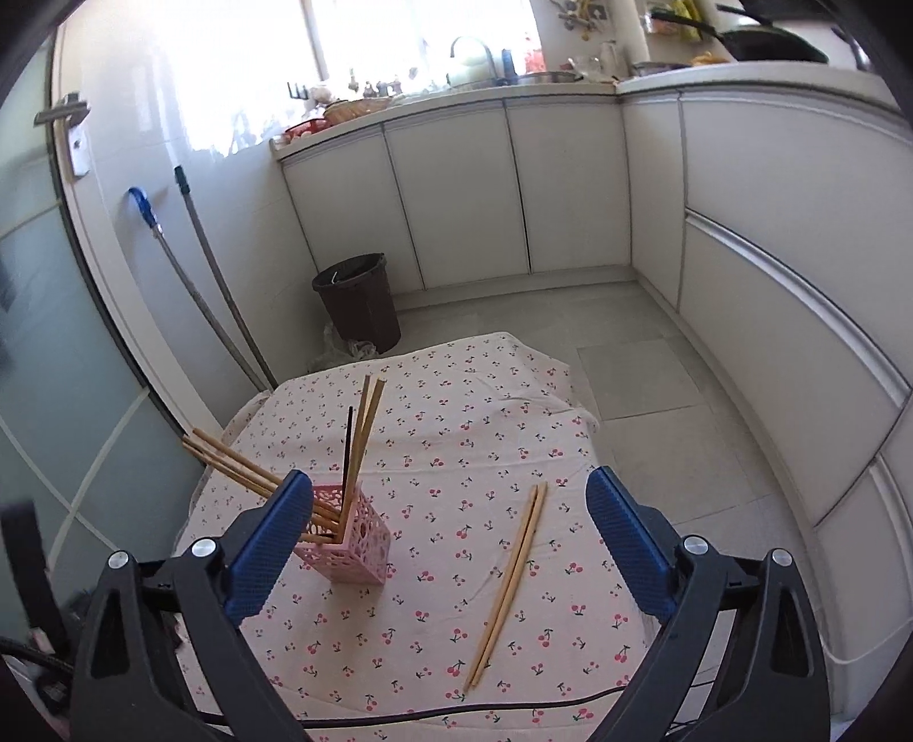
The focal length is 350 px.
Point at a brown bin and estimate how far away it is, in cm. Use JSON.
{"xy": [353, 289], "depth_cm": 102.0}
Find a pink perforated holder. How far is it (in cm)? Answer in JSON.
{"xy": [356, 560], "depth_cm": 28.7}
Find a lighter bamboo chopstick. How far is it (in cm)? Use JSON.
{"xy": [528, 511], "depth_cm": 35.9}
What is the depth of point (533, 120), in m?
0.895
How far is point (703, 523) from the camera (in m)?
0.500
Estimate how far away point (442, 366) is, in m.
0.603
